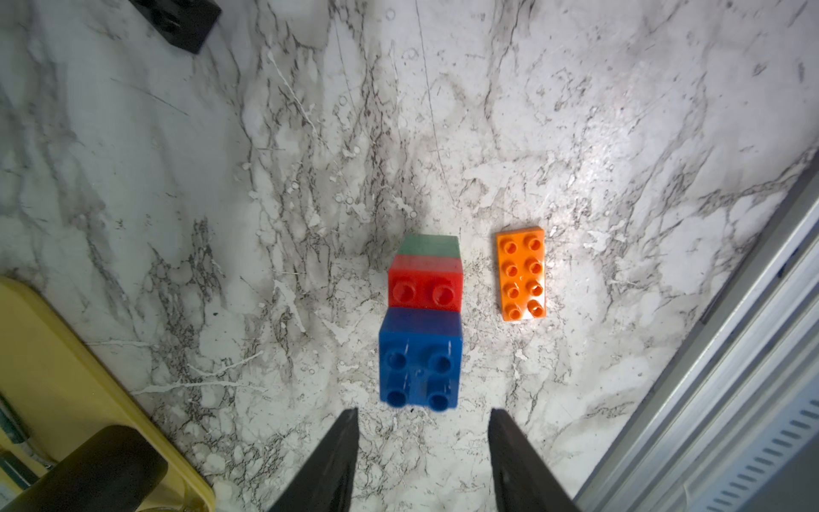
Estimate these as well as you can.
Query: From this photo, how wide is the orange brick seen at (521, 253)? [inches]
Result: 1.2 in
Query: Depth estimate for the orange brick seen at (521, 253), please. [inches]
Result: 7.8 in
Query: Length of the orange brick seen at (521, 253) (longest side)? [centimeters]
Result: 6.3 cm
